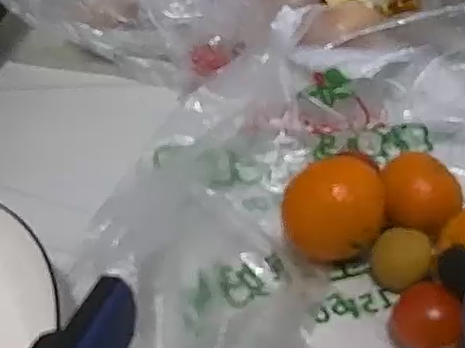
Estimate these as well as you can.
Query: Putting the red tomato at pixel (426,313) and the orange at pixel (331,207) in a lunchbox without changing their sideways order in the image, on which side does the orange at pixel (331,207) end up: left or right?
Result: left
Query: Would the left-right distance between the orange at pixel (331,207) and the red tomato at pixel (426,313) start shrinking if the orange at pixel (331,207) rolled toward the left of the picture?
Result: no
